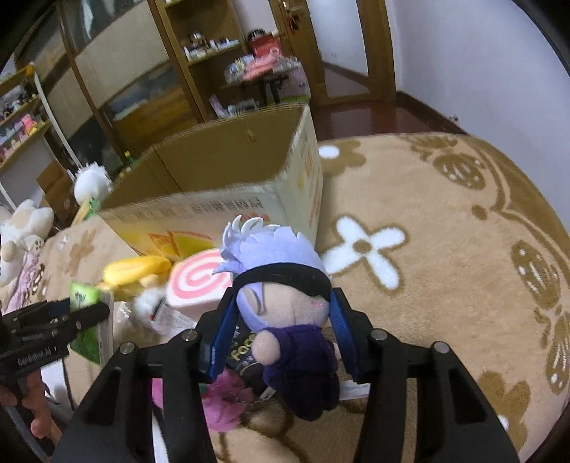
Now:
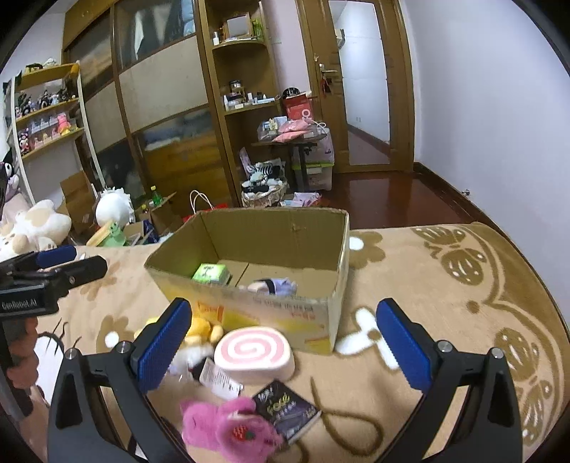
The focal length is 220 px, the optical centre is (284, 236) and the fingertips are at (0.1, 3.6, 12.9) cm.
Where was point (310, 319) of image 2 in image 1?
[261, 217]
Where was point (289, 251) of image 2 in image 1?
[252, 165]
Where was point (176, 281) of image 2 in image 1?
[123, 215]
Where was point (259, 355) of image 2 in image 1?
[212, 282]
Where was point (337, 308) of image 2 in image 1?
[305, 209]
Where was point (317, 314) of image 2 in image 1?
[268, 208]
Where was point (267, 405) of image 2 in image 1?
[232, 349]
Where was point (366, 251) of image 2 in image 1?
[343, 159]
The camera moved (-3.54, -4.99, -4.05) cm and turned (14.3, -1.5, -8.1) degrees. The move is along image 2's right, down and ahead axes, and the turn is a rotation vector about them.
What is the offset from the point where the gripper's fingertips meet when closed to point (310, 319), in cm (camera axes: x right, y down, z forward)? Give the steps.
Match in image 1: (261, 217)
Lens distortion: too large to triangulate
Estimated depth: about 18.9 cm
Right of the camera: about 2.4 cm
Down from the camera: about 7.5 cm
From the fingertips = (right, down, depth) - fingertips = (2.4, 7.5, 18.9) - (0.1, 3.6, 12.9) = (2.3, 3.9, 6.0) cm
Between the fingers? no
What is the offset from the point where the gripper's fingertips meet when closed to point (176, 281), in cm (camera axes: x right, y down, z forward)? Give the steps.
Match in image 1: (123, 215)
Lens distortion: too large to triangulate
Estimated depth: about 22.9 cm
Right of the camera: about -12.4 cm
Down from the camera: about 5.2 cm
From the fingertips = (right, down, depth) - fingertips = (-12.4, 5.2, 22.9) - (0.1, 3.6, 12.9) = (-12.5, 1.6, 10.0) cm
Between the fingers? no
